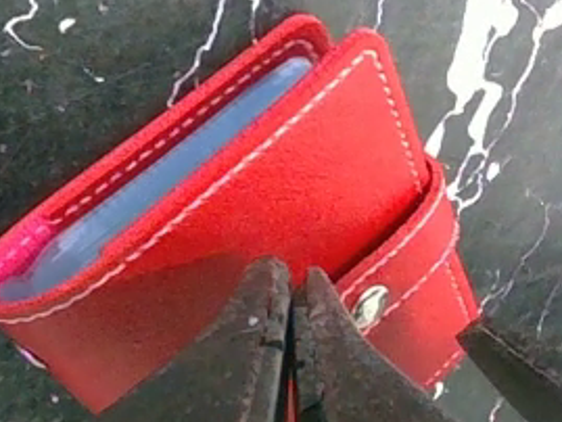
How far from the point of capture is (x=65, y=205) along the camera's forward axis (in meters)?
0.15

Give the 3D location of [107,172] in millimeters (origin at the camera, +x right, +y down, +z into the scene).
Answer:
(-28, -6, 149)

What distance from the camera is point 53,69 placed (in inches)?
5.36

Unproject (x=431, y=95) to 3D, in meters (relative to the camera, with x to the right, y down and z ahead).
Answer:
(0.032, -0.025, 0.193)

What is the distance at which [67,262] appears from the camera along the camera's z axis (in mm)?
146

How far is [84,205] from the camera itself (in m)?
0.15

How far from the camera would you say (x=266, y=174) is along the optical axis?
0.15 metres

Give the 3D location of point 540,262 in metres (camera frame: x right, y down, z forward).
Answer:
(0.076, 0.015, 0.263)

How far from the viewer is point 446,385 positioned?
27.1 centimetres

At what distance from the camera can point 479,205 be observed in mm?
227

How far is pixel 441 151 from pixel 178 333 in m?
0.08

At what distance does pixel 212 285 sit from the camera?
0.500ft

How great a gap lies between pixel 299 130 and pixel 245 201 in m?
0.01

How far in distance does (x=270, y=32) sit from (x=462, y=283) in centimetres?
7.6

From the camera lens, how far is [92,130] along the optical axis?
0.15 metres
